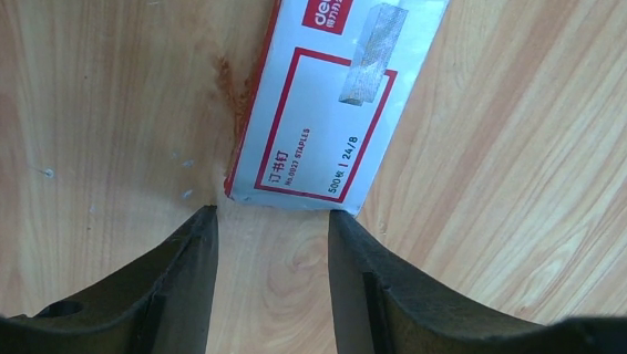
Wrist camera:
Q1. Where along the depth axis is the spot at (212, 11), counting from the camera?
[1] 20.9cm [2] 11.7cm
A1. [2] 11.7cm

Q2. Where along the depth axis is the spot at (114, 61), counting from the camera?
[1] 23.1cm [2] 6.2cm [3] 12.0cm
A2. [3] 12.0cm

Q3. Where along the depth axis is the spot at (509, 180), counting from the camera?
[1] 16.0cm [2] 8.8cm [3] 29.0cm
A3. [1] 16.0cm

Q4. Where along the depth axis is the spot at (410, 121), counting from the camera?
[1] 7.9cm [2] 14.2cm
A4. [2] 14.2cm

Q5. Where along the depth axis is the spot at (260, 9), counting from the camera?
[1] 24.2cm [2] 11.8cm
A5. [2] 11.8cm

